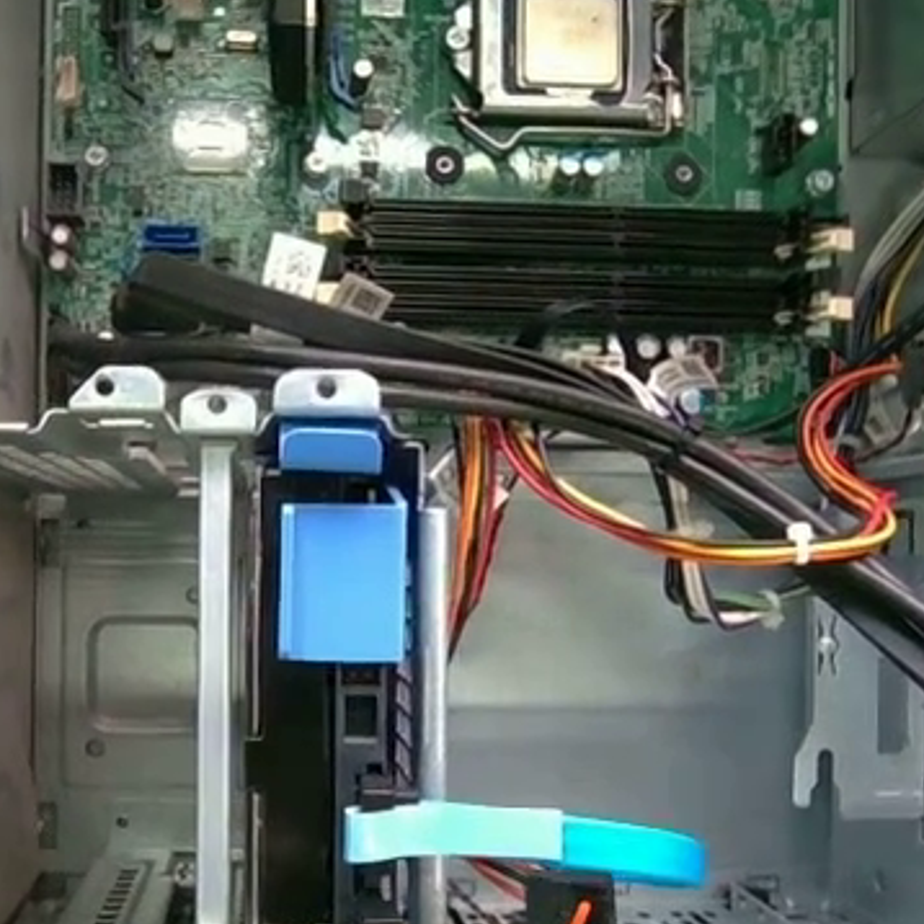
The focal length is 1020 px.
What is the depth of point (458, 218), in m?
0.304
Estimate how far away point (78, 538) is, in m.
0.317
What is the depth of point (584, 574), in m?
0.332
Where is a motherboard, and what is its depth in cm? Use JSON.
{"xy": [514, 132], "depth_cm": 31.2}
